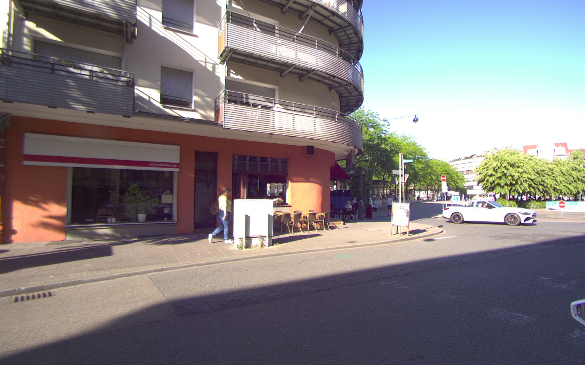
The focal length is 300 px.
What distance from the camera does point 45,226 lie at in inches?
366

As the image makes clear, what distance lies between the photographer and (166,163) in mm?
10950

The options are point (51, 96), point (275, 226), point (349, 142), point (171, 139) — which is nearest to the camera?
point (51, 96)

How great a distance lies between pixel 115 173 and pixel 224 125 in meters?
6.53

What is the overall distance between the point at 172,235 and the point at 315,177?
22.4 feet

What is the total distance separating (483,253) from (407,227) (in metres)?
6.40

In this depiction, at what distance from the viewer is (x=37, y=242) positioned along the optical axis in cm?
898

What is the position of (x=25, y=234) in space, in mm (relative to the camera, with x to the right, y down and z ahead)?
(-8136, 1467, 9074)

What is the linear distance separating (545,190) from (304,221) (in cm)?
4692

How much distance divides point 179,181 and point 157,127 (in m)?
2.02

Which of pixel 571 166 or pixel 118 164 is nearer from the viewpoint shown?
pixel 118 164

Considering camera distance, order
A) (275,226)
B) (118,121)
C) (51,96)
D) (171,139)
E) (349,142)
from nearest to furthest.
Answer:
(51,96) → (118,121) → (171,139) → (275,226) → (349,142)

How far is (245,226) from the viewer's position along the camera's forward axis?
29.0ft

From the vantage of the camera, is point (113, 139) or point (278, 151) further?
point (278, 151)

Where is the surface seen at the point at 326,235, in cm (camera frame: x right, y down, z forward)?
(118, 181, 1113)

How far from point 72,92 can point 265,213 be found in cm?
641

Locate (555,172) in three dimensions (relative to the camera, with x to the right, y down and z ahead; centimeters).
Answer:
(3945, -184, 4541)

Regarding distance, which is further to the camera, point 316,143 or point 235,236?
point 316,143

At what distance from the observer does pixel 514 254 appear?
7662 millimetres

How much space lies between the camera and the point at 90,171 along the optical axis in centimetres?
1497

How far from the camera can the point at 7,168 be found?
8883mm

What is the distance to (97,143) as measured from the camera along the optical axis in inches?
390

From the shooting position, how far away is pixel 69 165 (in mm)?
10016
